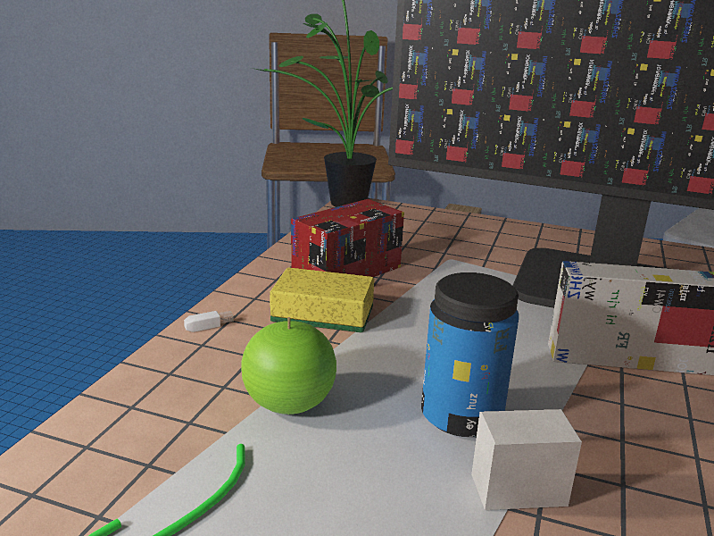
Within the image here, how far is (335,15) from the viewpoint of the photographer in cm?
261.8

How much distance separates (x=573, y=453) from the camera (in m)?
0.478

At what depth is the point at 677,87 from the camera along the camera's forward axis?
2.419 feet

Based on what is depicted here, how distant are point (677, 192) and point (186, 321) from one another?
56.7cm

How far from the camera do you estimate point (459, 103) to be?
829 mm

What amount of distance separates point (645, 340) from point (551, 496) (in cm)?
24.3

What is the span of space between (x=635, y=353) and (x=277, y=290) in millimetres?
370

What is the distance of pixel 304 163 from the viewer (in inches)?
90.16

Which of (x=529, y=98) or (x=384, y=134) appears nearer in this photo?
(x=529, y=98)

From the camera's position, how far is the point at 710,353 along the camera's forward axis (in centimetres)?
66.4

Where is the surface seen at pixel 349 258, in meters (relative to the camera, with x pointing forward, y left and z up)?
(0.817, 0.009, 0.011)

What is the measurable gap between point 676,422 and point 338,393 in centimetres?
30.0

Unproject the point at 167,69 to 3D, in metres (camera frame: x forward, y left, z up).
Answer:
(2.659, 0.743, 0.778)

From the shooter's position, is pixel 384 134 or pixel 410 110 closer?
pixel 410 110

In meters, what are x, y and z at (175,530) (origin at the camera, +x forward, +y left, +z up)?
(0.459, 0.123, -0.177)

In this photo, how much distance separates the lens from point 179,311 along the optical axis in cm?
226.9

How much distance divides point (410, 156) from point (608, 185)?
24.4 cm

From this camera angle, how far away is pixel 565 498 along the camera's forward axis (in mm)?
495

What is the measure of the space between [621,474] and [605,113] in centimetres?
42.1

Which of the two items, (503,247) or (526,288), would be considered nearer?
(526,288)

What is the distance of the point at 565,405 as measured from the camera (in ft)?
2.028

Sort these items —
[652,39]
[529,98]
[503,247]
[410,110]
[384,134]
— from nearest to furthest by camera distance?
1. [652,39]
2. [529,98]
3. [410,110]
4. [503,247]
5. [384,134]

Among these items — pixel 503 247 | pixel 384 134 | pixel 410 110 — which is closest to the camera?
pixel 410 110
